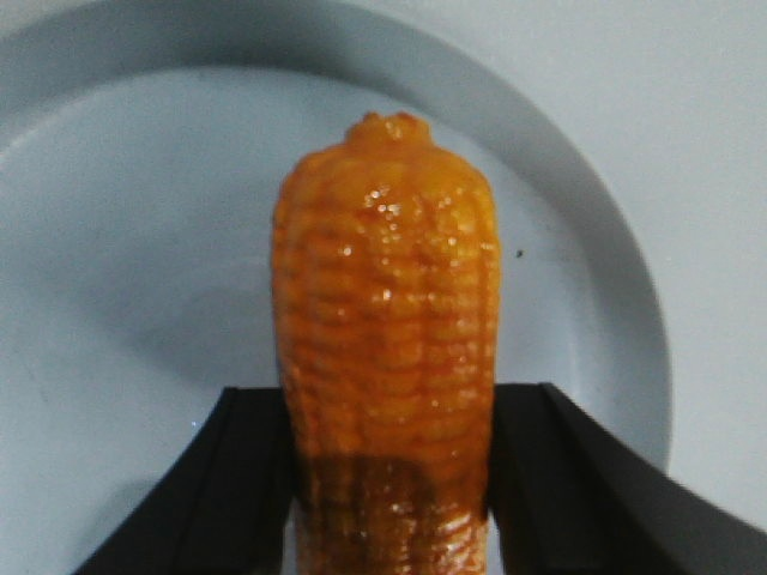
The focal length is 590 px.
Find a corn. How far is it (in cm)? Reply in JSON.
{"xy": [387, 250], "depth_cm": 8.8}
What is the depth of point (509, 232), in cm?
14.1
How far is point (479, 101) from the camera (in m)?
0.14
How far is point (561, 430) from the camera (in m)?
0.10
